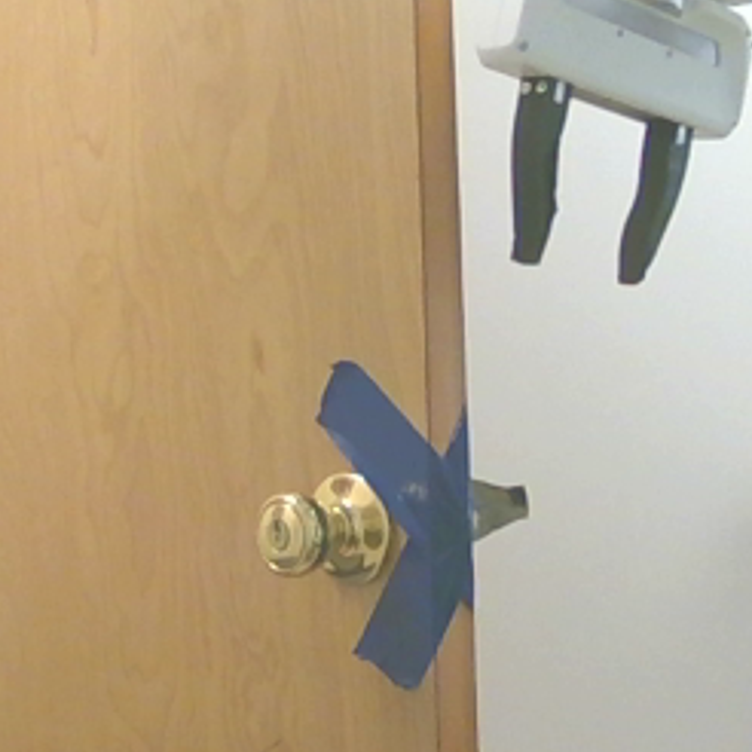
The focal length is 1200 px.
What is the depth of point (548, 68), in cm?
66.5
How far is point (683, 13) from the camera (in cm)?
70.7
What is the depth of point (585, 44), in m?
0.668
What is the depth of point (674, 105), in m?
0.708
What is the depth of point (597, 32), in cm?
67.2
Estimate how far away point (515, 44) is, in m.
0.644
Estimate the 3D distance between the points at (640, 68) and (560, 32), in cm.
6.6
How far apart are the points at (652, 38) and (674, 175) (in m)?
0.085
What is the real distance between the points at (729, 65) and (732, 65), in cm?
0.3
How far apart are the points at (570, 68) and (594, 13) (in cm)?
3.6
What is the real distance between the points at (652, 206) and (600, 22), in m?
0.118
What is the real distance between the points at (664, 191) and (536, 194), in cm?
10.0
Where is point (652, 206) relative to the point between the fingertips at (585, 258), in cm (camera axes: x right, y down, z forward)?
4.5, -3.1, 1.5
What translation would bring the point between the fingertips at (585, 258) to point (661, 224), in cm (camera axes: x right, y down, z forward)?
5.0, -2.0, 1.5
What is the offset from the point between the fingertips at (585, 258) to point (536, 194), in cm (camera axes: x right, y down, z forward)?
-3.6, -3.6, -3.0
